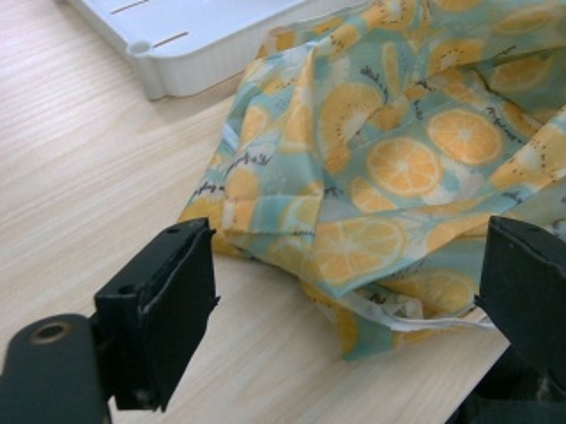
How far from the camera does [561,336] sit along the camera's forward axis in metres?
0.066

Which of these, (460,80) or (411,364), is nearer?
(411,364)

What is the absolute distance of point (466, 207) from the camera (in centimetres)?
15.7

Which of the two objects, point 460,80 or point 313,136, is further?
point 460,80

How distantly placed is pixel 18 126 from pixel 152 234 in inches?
5.14

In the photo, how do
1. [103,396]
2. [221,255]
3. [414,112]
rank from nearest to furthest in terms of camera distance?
1. [103,396]
2. [221,255]
3. [414,112]

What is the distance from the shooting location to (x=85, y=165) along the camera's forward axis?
24.6cm

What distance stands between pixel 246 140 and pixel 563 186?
0.506ft

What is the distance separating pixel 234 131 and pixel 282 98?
0.036m

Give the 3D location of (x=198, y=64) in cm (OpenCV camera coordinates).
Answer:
(-5.5, -9.8, 25.9)

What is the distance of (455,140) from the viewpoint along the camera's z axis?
0.244 meters

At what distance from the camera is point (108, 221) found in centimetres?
22.3

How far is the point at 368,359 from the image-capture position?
0.178 meters

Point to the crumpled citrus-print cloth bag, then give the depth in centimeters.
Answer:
[439, 168], 23.2 centimeters

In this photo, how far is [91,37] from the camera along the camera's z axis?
32.1cm

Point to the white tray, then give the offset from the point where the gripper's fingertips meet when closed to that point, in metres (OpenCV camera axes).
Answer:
(200,53), offset (-0.073, -0.110, 0.142)

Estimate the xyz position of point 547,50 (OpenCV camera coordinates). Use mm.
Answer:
(179, -110, 243)

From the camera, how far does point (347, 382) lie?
173 millimetres

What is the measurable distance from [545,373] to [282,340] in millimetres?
128
